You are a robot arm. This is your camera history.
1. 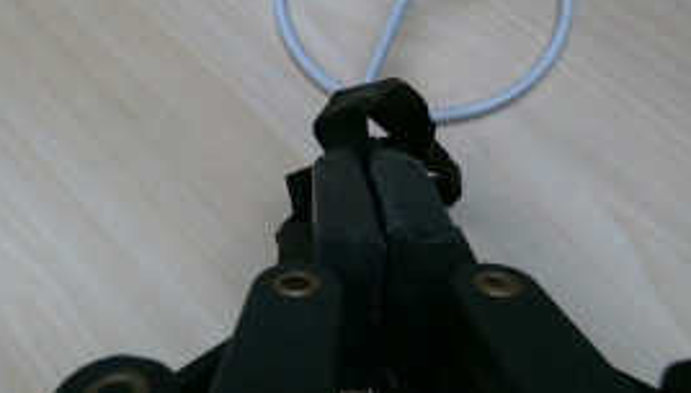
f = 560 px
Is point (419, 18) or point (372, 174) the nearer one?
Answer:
point (372, 174)
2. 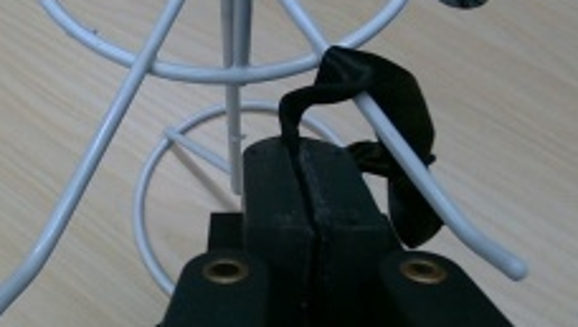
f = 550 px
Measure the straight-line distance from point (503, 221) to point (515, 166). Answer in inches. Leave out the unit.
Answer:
1.5
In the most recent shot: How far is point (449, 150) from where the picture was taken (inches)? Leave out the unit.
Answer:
13.8
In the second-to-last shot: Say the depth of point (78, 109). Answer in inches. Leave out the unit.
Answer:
9.8
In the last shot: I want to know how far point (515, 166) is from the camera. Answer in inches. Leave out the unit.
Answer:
13.8
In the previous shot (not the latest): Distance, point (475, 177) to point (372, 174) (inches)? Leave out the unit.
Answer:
5.5
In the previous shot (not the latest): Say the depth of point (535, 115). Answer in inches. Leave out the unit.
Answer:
9.6
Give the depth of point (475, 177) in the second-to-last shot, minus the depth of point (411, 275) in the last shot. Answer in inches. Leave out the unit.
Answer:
6.4
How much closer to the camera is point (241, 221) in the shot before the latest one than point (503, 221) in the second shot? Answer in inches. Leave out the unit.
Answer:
3.9
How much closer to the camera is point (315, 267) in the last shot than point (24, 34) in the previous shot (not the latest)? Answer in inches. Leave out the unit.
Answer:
7.0
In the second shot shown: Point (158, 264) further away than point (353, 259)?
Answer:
Yep.
